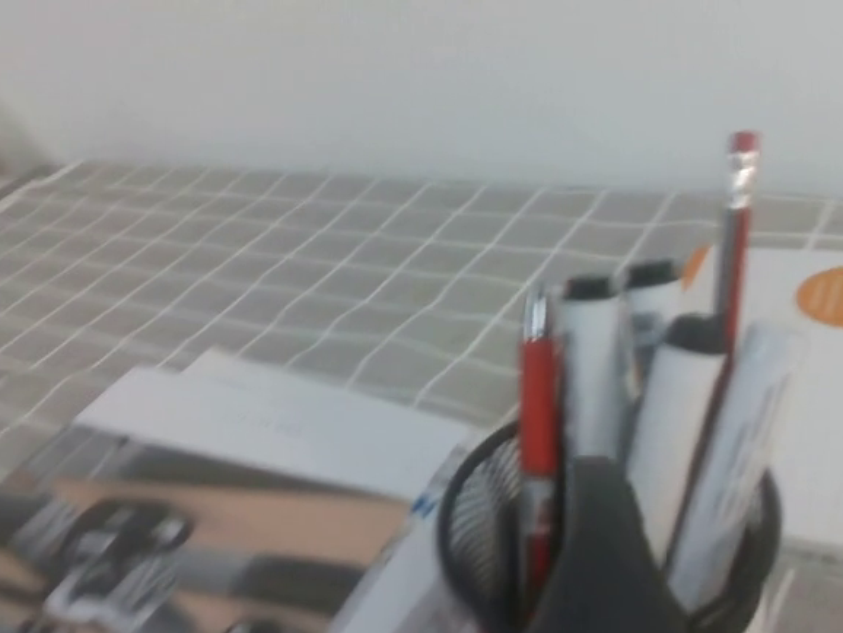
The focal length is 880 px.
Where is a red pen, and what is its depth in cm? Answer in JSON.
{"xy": [538, 419], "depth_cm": 25.5}
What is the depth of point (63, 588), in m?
0.364
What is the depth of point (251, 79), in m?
0.742
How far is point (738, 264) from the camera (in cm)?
23.8
